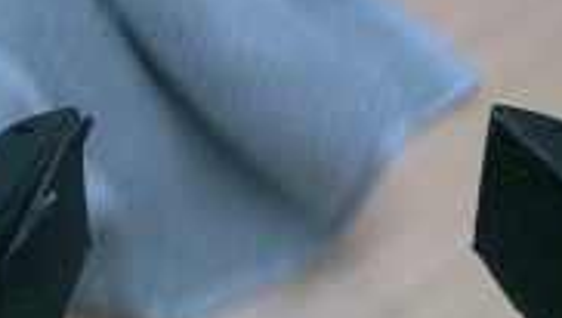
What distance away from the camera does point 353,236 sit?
0.229 meters

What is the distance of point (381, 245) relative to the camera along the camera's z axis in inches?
9.13

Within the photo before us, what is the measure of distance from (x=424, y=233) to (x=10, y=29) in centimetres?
15.6

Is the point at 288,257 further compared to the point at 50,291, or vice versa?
the point at 288,257

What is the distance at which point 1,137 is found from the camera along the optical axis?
8.9 centimetres

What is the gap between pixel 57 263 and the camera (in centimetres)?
8.6

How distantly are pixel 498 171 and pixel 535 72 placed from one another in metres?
0.255

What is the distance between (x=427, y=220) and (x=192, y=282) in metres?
0.094

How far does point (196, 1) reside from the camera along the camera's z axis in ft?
0.685

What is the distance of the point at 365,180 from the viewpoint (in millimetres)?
207

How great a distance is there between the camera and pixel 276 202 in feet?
0.729

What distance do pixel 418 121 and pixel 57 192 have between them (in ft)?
0.685

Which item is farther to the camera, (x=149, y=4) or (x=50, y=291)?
(x=149, y=4)

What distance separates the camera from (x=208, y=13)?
8.16 inches

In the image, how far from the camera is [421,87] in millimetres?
287

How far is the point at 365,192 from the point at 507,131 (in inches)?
4.49

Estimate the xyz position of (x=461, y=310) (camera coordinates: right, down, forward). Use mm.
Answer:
(58, 49, 229)

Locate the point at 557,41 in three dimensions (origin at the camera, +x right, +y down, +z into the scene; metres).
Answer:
(0.144, -0.062, 0.363)

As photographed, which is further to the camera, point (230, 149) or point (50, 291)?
point (230, 149)

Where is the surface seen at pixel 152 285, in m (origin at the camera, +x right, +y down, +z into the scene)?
(-0.037, 0.036, 0.190)

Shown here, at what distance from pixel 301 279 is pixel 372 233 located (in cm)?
3.5
